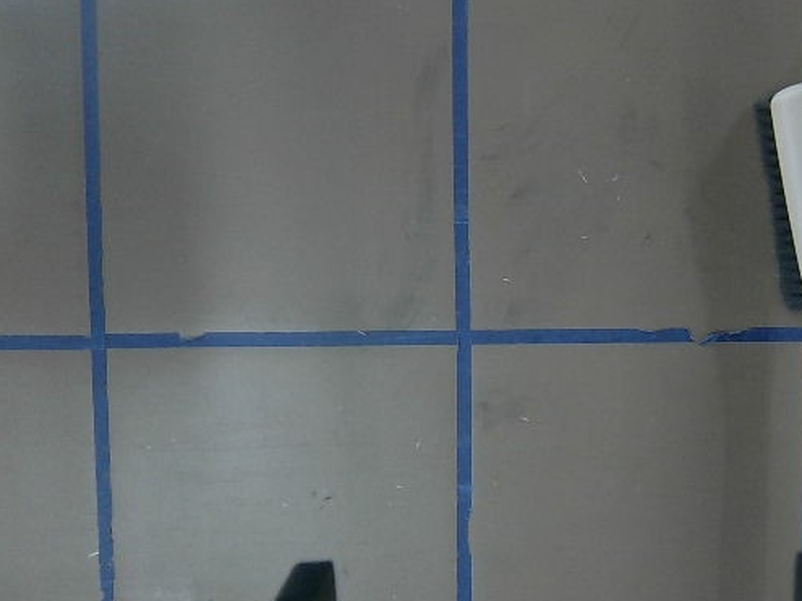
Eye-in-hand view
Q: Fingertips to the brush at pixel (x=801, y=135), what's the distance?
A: 374 mm
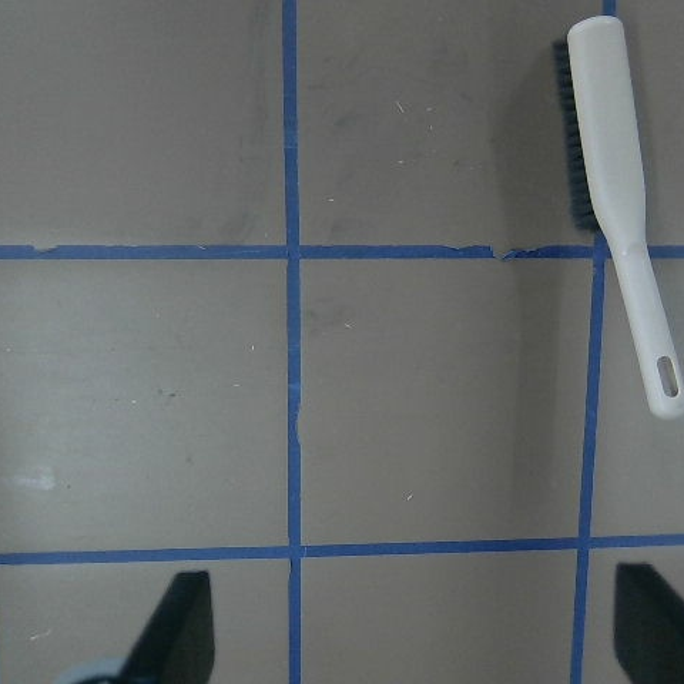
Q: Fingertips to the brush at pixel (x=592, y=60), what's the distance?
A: 409 mm
